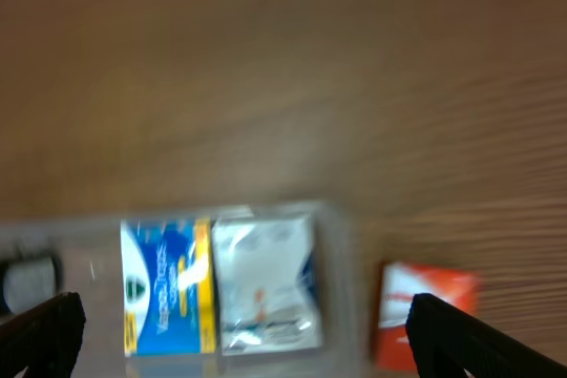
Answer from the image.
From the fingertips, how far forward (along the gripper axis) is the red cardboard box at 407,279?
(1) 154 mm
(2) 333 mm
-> 1
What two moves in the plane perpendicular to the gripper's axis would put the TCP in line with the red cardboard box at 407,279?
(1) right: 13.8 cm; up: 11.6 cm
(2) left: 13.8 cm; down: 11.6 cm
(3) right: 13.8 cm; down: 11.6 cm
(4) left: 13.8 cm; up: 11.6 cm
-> 3
